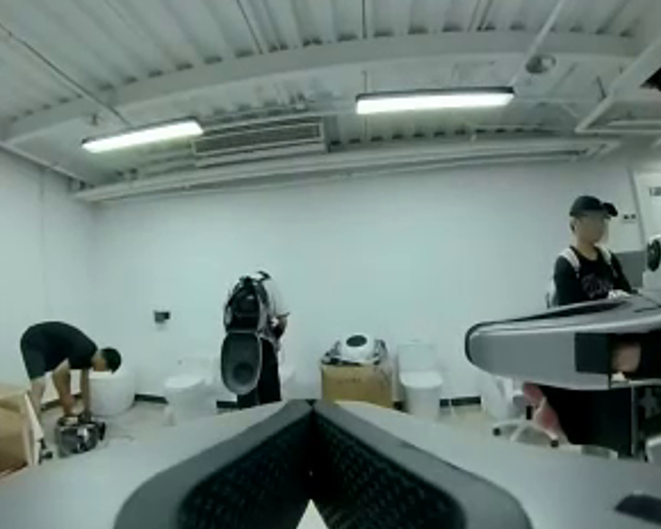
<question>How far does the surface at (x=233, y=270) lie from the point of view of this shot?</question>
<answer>367 cm</answer>
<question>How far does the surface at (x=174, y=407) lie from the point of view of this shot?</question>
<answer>294 cm</answer>
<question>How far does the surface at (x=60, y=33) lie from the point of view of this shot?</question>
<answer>153 cm</answer>
